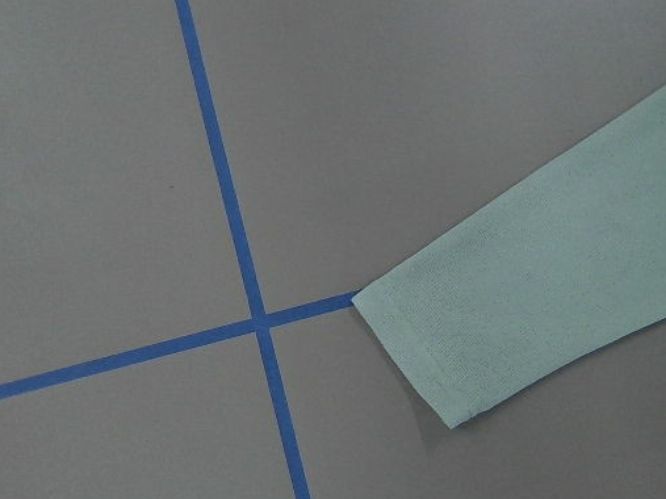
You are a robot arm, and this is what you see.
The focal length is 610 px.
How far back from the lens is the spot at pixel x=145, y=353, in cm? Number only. 44.0
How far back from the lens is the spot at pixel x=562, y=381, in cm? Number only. 42.7
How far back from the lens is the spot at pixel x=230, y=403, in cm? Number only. 43.3
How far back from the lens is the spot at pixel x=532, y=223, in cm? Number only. 44.1
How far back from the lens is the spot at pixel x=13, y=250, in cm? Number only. 45.3
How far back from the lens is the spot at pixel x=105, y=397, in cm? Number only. 43.7
